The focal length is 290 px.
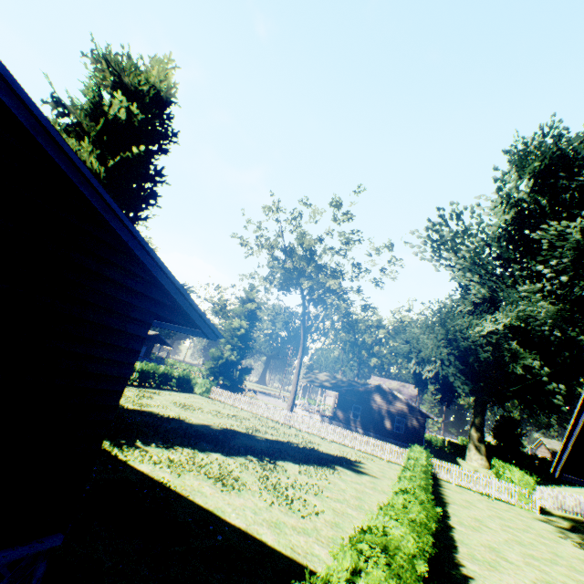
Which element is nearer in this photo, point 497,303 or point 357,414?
point 497,303

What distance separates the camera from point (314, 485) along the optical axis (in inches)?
516

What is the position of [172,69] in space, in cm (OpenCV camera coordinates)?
(-684, -1267, 1666)

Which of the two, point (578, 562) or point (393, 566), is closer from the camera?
point (393, 566)

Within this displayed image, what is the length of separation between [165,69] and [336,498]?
2363 cm

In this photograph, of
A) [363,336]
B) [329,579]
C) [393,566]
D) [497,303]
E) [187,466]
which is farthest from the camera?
[363,336]

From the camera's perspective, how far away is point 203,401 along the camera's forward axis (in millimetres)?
29219

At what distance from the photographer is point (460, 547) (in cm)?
1077

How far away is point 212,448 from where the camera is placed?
47.4ft

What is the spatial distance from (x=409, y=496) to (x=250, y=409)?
23919mm

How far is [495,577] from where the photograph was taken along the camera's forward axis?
30.1ft

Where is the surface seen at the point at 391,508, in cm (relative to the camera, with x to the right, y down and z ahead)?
(235, 510, 687)

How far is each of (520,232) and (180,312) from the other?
649 inches

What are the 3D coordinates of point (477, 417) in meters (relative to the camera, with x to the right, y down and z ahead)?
(23.93, 16.17, 37.62)

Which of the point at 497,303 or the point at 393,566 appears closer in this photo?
the point at 393,566

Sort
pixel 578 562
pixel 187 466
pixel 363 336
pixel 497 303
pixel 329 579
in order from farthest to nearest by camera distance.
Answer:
pixel 363 336
pixel 497 303
pixel 578 562
pixel 187 466
pixel 329 579

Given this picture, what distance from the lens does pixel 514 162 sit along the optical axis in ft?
39.9

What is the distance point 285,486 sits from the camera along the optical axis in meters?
11.8

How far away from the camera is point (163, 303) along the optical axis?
5449 millimetres

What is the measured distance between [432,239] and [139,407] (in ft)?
69.1

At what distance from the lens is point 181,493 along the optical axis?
8961 mm

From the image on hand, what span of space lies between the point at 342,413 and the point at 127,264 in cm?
3583

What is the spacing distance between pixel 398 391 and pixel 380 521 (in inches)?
2849
